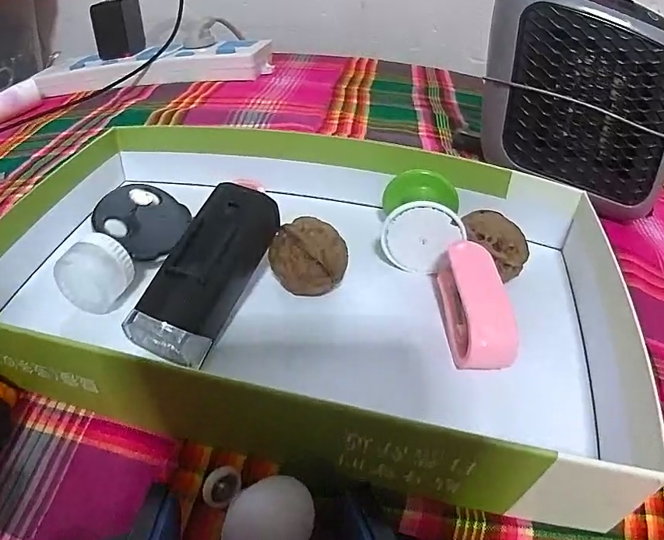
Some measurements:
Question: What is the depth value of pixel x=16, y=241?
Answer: 17.3 centimetres

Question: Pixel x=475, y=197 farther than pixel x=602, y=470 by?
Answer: 12.2 centimetres

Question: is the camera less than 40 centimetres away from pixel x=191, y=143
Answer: yes

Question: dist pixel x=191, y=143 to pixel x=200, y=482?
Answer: 17.0 centimetres

